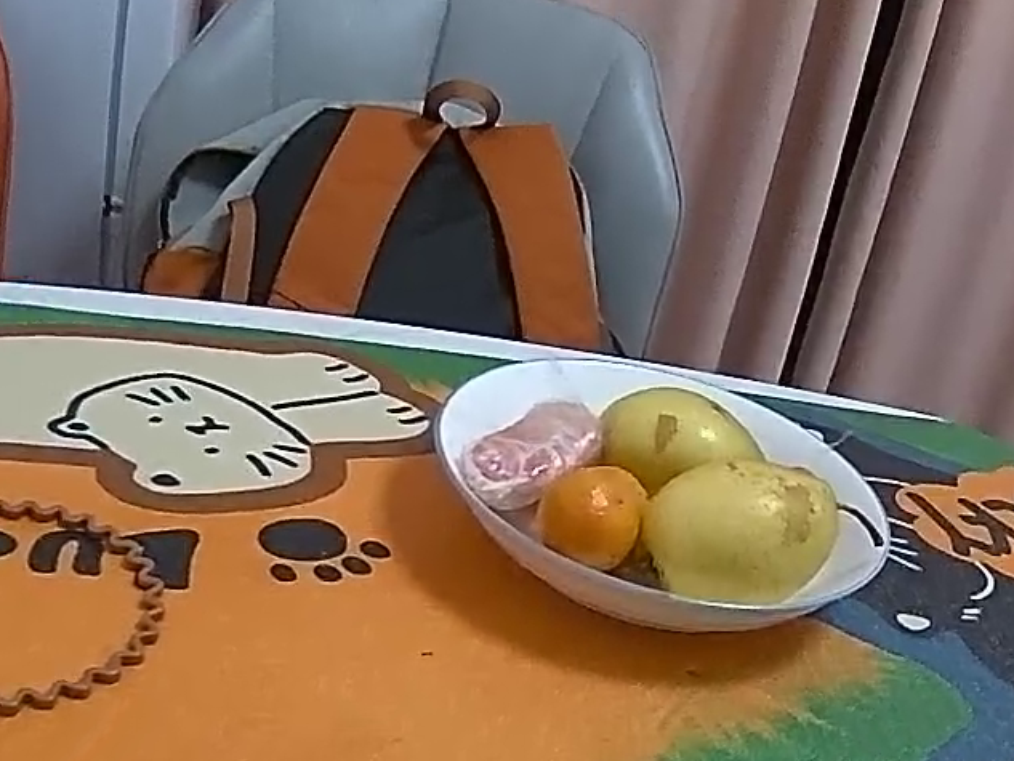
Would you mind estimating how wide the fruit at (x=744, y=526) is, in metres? 0.054 metres
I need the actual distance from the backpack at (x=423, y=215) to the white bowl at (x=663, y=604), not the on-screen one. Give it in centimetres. 55.7 centimetres
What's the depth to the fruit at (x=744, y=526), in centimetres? 43.7 centimetres
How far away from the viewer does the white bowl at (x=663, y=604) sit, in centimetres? 43.9 centimetres
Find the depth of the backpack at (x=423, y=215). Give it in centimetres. 91.4 centimetres
